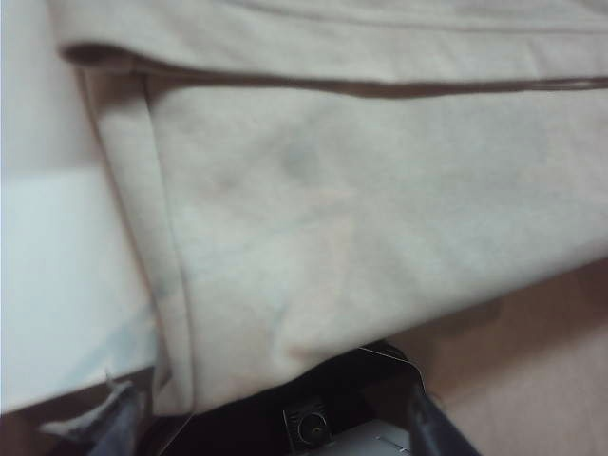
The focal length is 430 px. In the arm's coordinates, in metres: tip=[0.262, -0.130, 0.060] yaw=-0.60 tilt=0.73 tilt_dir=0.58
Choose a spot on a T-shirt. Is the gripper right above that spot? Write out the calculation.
T-shirt: pixel (134, 218)
Spot straight below the gripper: (247, 380)
Gap right in the picture ≈ -0.033 m
Gap up in the picture ≈ 0.044 m
Picture right, in the arm's axes = (cos(yaw), sin(yaw)) = (cos(-0.60), sin(-0.60)) = (0.825, -0.565)
Picture up, in the arm's axes = (-sin(yaw), cos(yaw)) = (0.565, 0.825)
Move = gap right × picture right + gap up × picture up = -0.033 × (0.825, -0.565) + 0.044 × (0.565, 0.825) = (-0.002, 0.055) m
Goal = tip + move = (0.262, -0.130) + (-0.002, 0.055) = (0.260, -0.075) m
Length of the move = √((-0.002)² + 0.055²) = 0.055 m
Lined up (within 0.02 m)? 0.055 ≥ 0.02, so no
